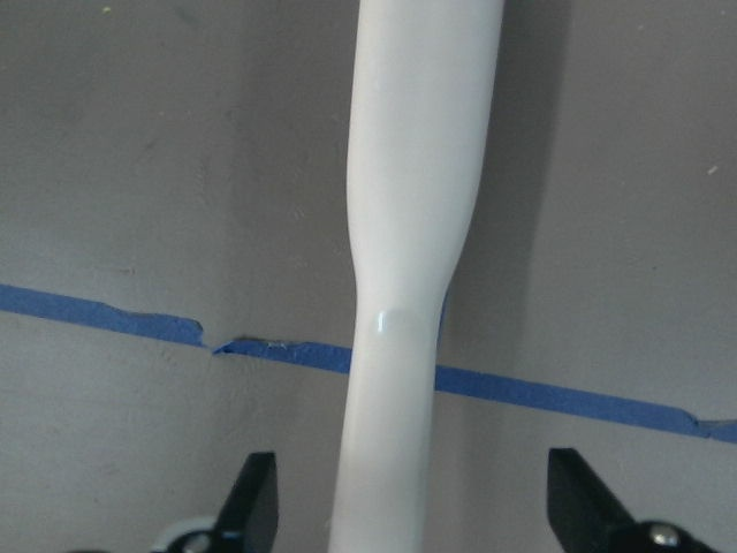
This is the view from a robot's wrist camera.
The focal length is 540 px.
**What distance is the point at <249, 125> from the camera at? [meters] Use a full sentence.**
Seen from the camera, the point at <249, 125> lies at a depth of 0.195 m.

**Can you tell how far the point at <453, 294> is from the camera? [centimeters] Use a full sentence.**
The point at <453, 294> lies at roughly 20.0 cm from the camera.

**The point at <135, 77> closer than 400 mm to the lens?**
yes

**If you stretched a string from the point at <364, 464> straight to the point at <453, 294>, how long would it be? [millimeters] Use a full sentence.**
The distance from the point at <364, 464> to the point at <453, 294> is 75 mm.

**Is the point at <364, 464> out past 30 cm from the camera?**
no

